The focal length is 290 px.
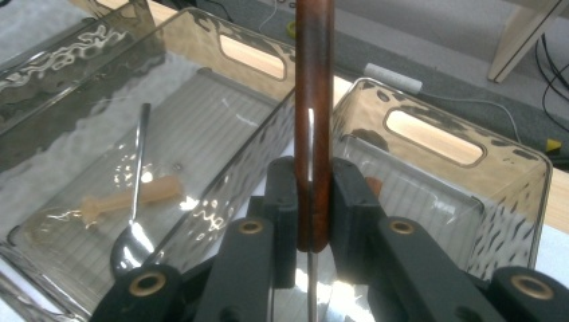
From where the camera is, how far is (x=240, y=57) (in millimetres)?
315

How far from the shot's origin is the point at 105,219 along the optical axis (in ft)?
0.817

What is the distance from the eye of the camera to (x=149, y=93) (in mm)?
304

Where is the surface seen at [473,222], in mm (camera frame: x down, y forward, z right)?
(55, 262, 171)

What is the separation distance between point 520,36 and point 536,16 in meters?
0.082

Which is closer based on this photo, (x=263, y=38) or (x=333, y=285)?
(x=333, y=285)

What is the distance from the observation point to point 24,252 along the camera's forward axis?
0.232 m

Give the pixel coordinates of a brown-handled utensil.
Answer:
(313, 101)

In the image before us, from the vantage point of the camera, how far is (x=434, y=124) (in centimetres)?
24.2

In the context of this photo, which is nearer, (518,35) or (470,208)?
(470,208)

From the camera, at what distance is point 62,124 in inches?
9.39

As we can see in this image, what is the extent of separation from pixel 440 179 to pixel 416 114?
0.077 m

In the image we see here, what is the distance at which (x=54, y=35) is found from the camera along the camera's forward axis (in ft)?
1.258

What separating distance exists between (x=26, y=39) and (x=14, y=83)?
0.573 feet

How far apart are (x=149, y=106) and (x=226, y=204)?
5.73 inches

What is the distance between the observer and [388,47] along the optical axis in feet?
4.915

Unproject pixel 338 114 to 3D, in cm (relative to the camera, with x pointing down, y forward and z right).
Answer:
(-4.1, 25.5, 4.8)

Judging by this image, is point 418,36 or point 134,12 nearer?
point 134,12
